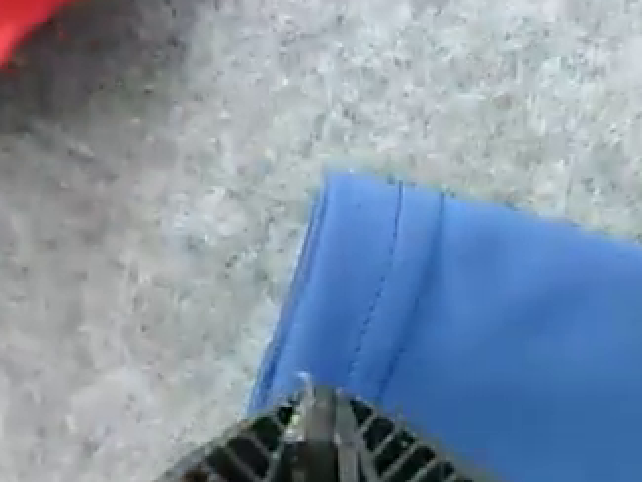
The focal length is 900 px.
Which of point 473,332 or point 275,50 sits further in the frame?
point 275,50

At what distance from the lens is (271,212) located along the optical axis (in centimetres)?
15.5

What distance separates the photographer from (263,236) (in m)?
0.154

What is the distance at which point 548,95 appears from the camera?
159mm

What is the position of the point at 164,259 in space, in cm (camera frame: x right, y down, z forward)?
(-2.6, 0.3, 15.3)

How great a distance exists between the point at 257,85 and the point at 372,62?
0.021m

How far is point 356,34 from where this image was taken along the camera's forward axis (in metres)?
0.160

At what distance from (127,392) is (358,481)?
53mm

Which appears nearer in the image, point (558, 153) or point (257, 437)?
point (257, 437)

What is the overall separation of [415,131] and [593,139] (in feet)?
0.104

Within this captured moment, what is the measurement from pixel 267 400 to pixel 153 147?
4.8 cm

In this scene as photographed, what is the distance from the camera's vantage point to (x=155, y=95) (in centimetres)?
15.8

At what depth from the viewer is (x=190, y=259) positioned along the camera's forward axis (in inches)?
6.02

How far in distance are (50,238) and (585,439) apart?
0.093 metres

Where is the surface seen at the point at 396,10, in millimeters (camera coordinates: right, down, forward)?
(13, -41, 161)

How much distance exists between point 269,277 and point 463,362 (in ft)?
0.120

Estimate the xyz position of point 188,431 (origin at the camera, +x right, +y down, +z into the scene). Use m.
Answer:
(-0.022, 0.031, 0.148)

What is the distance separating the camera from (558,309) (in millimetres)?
136

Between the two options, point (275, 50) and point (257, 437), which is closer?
point (257, 437)

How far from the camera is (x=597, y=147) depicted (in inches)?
6.20

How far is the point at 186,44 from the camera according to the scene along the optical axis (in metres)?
0.159
